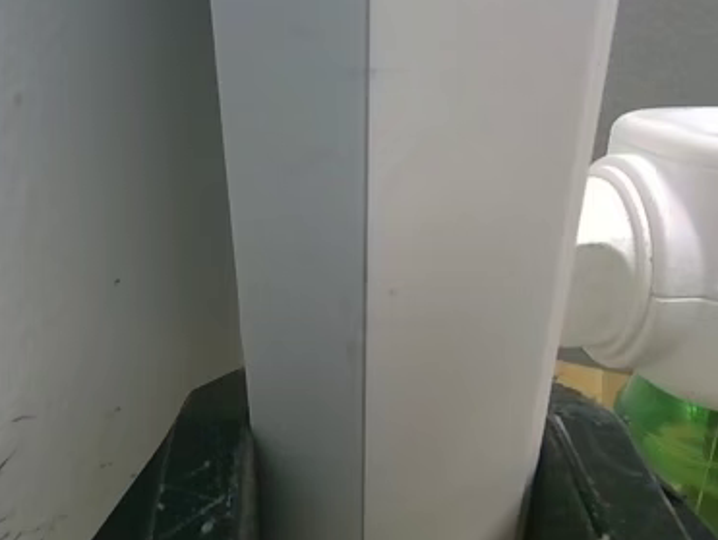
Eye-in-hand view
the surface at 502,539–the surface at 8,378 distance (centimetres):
6
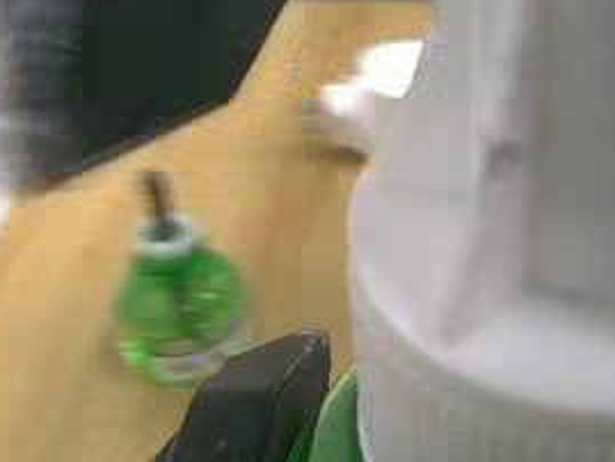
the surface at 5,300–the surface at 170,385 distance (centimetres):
9
